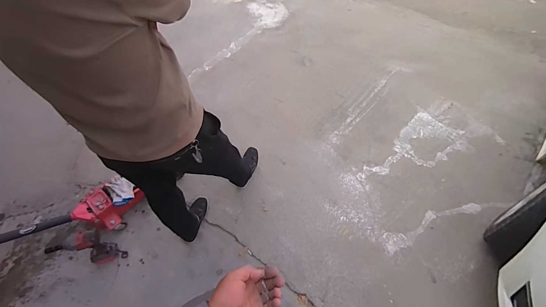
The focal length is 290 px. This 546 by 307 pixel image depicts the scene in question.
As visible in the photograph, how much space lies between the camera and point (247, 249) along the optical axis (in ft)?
5.233

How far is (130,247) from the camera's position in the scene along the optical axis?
63.97 inches

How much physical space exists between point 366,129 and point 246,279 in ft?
5.620

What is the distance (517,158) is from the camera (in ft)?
6.053

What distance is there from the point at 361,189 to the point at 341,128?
0.502 metres

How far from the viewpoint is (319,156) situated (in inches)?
74.34

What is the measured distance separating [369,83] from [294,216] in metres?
1.269

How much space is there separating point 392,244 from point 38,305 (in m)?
1.852

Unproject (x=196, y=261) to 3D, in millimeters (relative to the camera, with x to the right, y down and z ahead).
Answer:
(-422, 599, 1596)

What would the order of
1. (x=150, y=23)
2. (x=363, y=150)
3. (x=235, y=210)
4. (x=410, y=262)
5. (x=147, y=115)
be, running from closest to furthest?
(x=150, y=23) < (x=147, y=115) < (x=410, y=262) < (x=235, y=210) < (x=363, y=150)

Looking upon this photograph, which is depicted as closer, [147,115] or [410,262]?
[147,115]

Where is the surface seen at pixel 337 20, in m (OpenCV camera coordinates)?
(0.592, -1.217, 2.647)

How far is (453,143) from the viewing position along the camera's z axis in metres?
1.893

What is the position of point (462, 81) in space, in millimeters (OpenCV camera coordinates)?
(1415, -538, 2157)

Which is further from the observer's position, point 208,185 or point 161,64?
point 208,185

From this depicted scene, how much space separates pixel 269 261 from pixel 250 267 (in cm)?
110.6

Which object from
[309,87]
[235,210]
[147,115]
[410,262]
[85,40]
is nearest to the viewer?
[85,40]

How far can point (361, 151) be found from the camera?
6.165 feet

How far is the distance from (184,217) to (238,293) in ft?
3.600

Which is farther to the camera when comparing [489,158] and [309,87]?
[309,87]

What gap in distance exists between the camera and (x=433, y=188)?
67.99 inches

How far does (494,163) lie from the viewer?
1781 mm

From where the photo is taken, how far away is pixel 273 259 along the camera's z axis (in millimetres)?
1542
